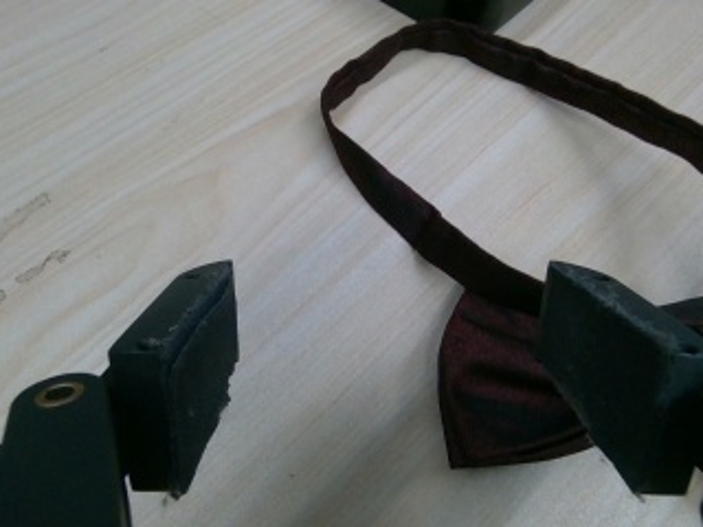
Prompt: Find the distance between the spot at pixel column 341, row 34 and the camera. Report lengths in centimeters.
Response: Approximately 20.8 centimeters.

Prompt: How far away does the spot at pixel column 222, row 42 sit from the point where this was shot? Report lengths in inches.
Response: Estimated at 8.2 inches.

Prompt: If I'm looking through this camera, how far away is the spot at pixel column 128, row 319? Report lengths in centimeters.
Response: Close to 14.8 centimeters.

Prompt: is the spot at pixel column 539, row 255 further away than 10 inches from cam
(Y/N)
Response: N

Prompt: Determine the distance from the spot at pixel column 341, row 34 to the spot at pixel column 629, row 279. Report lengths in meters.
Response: Looks like 0.152 meters.

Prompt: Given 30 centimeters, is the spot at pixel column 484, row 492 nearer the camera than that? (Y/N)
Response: Y

